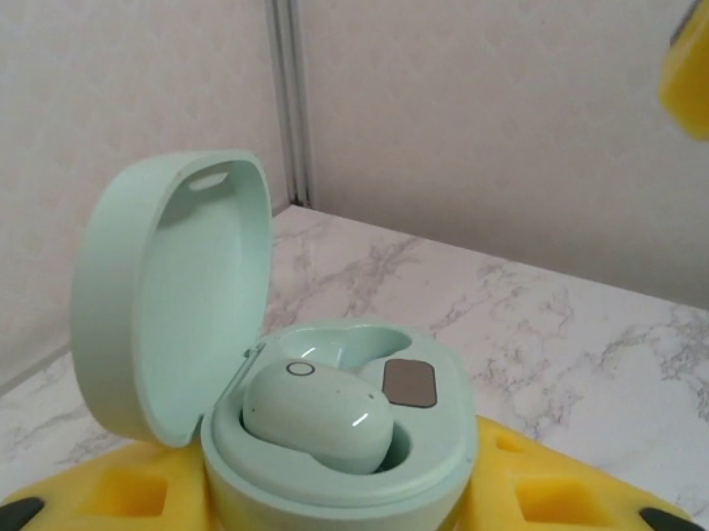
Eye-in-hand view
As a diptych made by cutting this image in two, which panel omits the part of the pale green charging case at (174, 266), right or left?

right

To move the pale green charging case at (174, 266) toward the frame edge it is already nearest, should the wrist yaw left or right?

right

